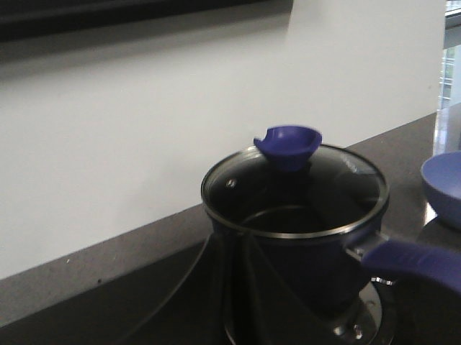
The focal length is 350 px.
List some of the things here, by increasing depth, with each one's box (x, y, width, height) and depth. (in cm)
1. blue bowl: [254, 126, 68, 46], 32.7 cm
2. dark blue cooking pot: [202, 126, 259, 187], 33.9 cm
3. blue bowl: [421, 151, 40, 78], 47.9 cm

